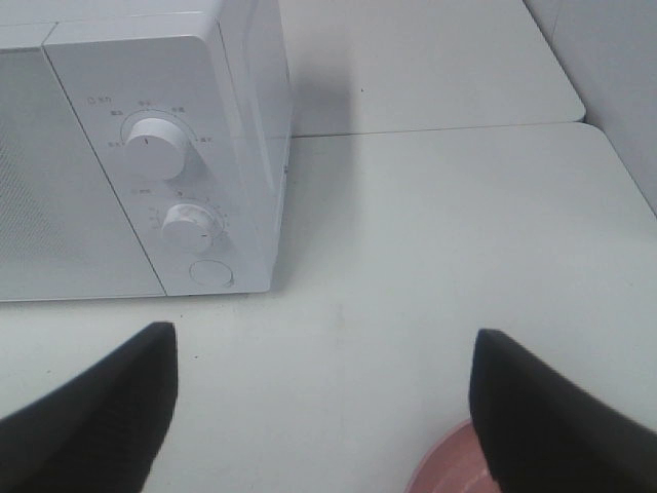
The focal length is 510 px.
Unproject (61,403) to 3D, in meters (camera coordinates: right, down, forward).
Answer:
(-0.041, 0.027, 0.079)

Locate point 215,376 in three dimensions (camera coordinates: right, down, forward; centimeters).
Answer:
(-9.1, 11.8, 41.1)

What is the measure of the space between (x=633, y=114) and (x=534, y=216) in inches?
5.97

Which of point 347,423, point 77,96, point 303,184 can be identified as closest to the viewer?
point 77,96

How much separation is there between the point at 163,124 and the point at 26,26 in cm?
9.2

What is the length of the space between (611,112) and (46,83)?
0.543 m

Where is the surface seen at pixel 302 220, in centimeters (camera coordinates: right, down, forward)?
(-2.7, -0.8, 51.5)

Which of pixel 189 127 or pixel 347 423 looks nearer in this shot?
pixel 189 127

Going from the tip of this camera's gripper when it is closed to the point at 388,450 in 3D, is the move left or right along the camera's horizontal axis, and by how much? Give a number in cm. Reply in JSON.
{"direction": "right", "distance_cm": 4.1}

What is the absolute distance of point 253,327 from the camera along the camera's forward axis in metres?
0.439

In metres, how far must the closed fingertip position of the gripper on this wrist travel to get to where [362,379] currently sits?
0.294

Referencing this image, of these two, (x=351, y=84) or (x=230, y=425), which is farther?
(x=351, y=84)

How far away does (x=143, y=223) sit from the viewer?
14.82 inches

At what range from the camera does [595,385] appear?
385 mm

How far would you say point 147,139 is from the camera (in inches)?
11.96

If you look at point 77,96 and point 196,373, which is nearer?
point 77,96

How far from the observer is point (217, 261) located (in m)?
0.407

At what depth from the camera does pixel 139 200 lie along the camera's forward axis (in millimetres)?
360

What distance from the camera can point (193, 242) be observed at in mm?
369

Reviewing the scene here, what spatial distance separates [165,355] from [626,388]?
38.5 centimetres

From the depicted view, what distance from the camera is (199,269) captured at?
41.5 centimetres

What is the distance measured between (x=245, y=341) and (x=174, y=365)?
323 millimetres

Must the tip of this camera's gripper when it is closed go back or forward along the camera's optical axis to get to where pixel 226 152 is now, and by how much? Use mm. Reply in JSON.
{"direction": "forward", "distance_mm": 209}

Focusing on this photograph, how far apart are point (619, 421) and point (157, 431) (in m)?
0.086

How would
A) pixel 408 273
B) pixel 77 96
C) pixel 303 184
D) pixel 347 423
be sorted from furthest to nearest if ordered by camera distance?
pixel 303 184
pixel 408 273
pixel 347 423
pixel 77 96

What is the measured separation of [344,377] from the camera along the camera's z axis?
402mm

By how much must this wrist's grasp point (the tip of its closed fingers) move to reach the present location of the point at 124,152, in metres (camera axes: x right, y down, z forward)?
(-0.124, -0.077, 0.191)
